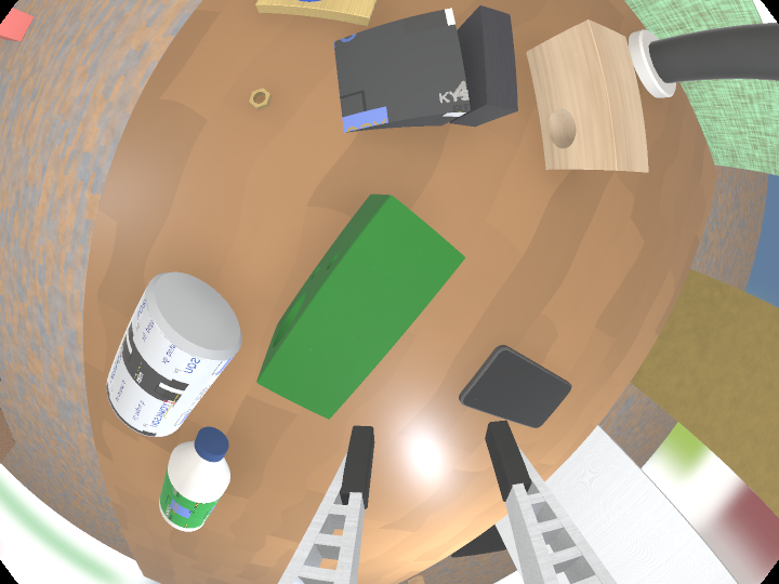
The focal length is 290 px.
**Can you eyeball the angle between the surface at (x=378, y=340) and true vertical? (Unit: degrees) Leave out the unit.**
90

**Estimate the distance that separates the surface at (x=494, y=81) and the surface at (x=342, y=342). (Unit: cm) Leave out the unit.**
16

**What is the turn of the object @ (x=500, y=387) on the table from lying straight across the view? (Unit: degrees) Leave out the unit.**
32

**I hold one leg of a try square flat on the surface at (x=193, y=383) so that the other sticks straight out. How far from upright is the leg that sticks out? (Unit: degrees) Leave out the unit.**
42

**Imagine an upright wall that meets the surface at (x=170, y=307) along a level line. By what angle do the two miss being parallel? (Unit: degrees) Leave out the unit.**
0

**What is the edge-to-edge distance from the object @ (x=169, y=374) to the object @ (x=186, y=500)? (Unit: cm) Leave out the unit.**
2

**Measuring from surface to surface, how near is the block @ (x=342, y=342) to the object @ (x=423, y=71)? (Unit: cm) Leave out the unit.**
4

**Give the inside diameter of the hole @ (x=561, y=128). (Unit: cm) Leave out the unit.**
3

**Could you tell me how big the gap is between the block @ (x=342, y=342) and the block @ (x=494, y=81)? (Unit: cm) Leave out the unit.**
8

